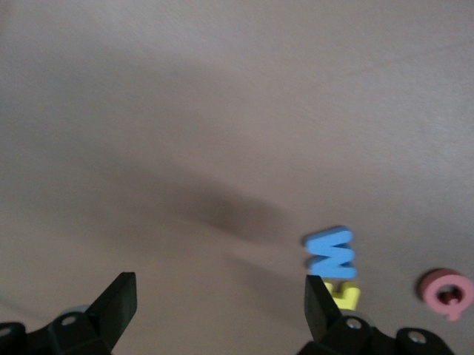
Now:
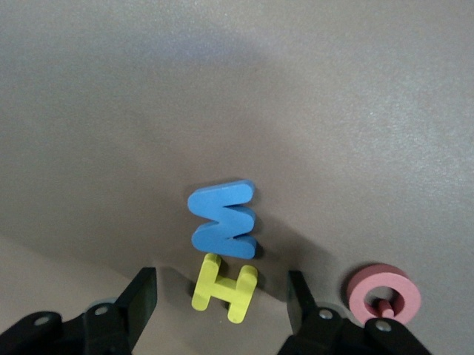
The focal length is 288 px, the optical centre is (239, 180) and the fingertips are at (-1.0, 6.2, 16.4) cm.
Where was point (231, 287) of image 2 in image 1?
[339, 297]
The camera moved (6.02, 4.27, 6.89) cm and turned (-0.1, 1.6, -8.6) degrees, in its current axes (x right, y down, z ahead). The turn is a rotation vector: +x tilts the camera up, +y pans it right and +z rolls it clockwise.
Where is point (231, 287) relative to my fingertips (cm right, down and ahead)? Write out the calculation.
In image 1: (339, 297)
Lens distortion: small
Without the rotation = (339, 297) rotated by (0.1, -1.6, 8.6) degrees = (312, 308)
Parallax in x = 312 - 231 = 81 px
Pixels from centre = 312 - 239 = 73 px
Depth = (focal length * move right - pixels from centre * move ahead) / parallax = (288 * 6.02 - 73 * 6.89) / 81 = (1733.76 - 502.97) / 81 = 1230.79 / 81 = 15.2 cm
Right of the camera = (x - centre x) * depth / focal length = (231 - 239) * 15.2 / 288 = -0.4 cm
Down from the camera = (y - centre y) * depth / focal length = (287 - 180) * 15.2 / 288 = 5.6 cm
Offset = (right, down, depth) - fingertips = (-0.4, 5.6, 15.2) - (-1.0, 6.2, 16.4) = (0.6, -0.6, -1.2) cm
If I closed now, would that point be between the fingertips? yes
